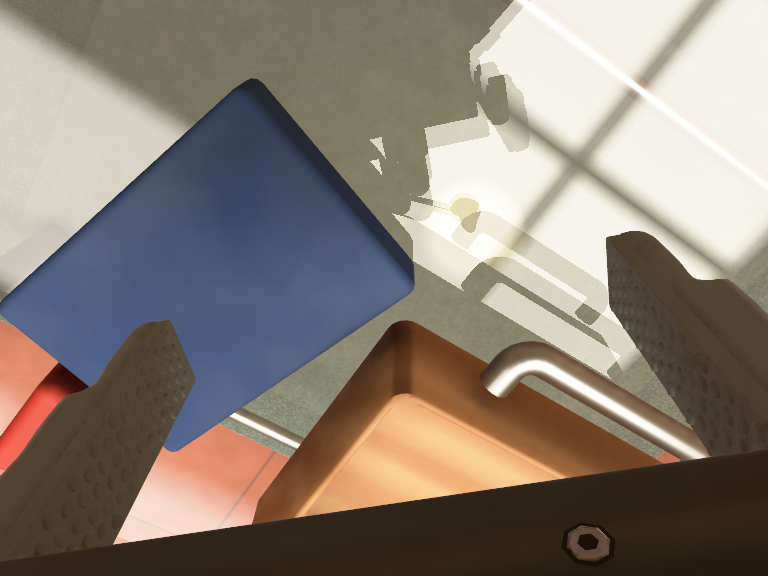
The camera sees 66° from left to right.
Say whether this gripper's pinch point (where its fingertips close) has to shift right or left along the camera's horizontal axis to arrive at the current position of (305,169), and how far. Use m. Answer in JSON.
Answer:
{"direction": "left", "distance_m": 0.026}

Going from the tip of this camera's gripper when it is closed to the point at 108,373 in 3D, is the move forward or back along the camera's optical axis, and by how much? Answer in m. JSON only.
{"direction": "back", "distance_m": 0.019}

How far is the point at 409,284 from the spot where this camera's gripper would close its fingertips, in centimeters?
5.7

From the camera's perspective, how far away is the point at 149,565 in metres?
0.064

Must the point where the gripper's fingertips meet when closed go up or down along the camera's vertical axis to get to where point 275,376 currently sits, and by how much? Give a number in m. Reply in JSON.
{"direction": "down", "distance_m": 0.028}

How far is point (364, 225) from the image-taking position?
201 millimetres

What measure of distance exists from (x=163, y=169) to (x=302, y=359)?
0.083 metres

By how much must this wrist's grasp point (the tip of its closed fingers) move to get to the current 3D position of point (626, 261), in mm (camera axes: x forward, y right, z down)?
(-23, 52, -12)

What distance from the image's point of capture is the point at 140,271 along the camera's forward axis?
208 millimetres

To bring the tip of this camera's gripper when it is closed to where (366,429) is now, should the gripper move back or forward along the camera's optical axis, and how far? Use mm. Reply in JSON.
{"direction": "forward", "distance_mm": 48}

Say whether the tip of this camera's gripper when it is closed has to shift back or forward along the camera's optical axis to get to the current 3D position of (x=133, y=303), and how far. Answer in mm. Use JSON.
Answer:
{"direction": "forward", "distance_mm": 61}

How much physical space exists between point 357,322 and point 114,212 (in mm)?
91

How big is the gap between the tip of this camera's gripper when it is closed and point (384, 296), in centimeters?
5.8

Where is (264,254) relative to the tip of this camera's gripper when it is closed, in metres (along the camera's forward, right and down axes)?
(0.051, -0.042, -0.018)

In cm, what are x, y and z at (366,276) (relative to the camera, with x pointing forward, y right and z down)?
(20.7, -0.6, -0.4)

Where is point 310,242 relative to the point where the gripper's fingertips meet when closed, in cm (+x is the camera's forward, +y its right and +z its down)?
(4.9, -2.6, -2.2)

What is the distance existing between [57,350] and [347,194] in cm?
12.6

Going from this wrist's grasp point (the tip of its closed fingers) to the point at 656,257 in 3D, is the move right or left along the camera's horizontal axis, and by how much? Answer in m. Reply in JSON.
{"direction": "right", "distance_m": 0.057}

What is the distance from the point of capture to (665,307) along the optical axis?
111 millimetres

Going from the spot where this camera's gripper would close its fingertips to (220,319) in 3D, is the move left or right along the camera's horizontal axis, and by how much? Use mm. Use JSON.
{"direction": "left", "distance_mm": 61}
